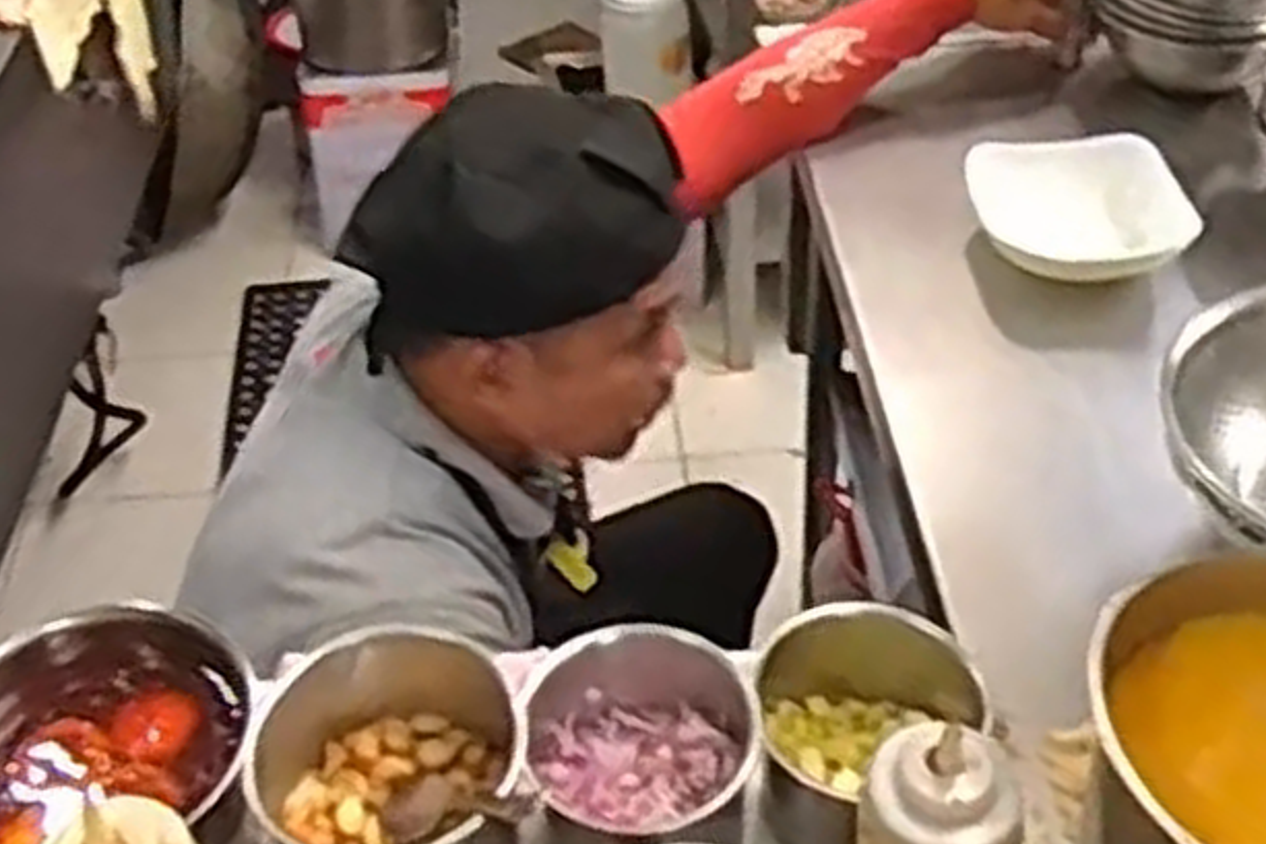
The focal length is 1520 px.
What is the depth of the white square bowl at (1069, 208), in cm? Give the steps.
Opposite edges: (975, 219), (1192, 202)
Physical size ≈ 16.3 cm
Apparent size = sqrt((1192 - 975)^2 + (219 - 202)^2) = 218 px
Depth = focal length * physical size / apparent size = 1520 * 16.3 / 218 = 113.7 cm
